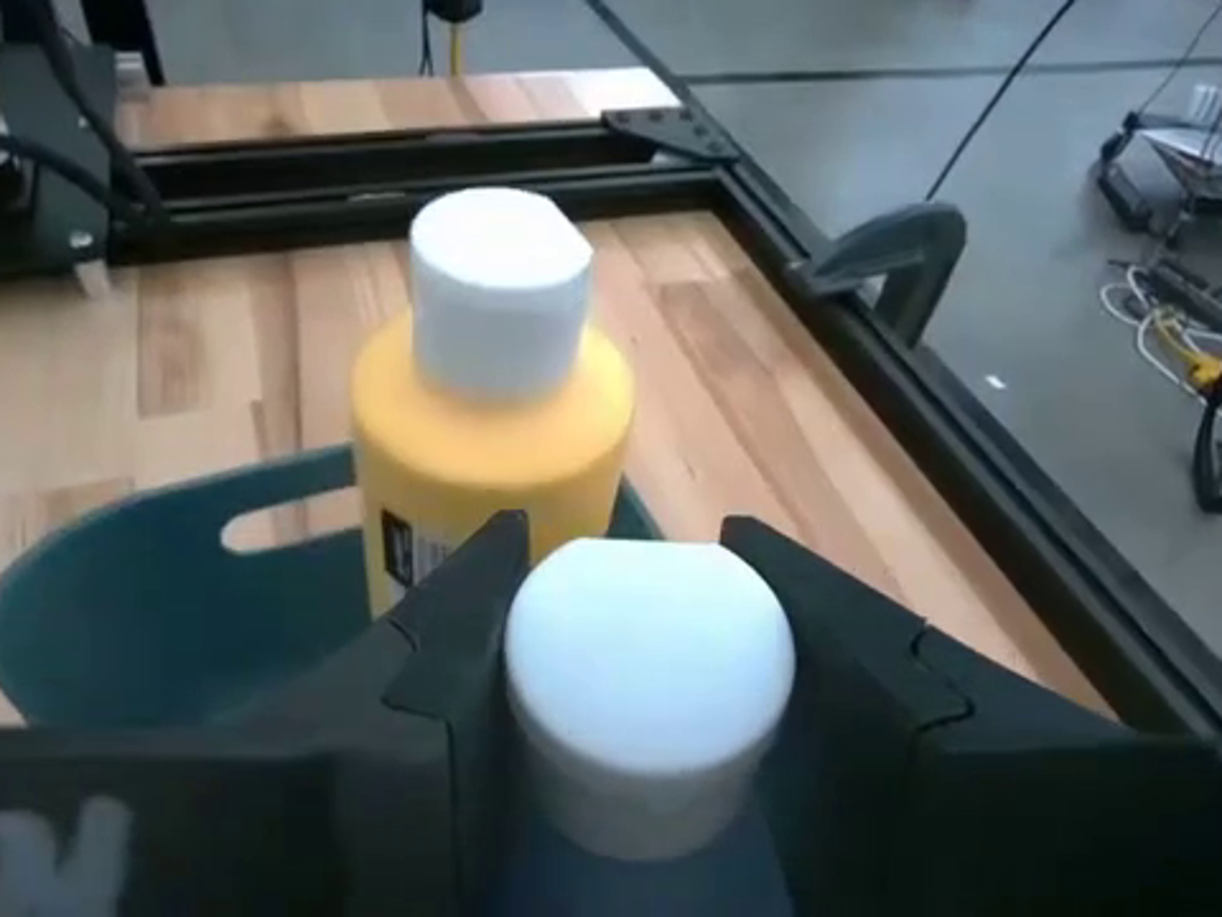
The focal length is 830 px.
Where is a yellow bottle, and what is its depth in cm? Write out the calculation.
Position in the image: (492, 383)
Edges: (352, 410), (633, 379)
Apparent size = √((633 − 352)² + (410 − 379)²) = 283 px
Physical size ≈ 4.7 cm
Distance = focal length × physical size / apparent size = 830 × 4.7 / 283 = 13.8 cm
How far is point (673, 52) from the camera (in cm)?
282.3
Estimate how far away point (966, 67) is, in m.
2.992
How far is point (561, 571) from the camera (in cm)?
7.9
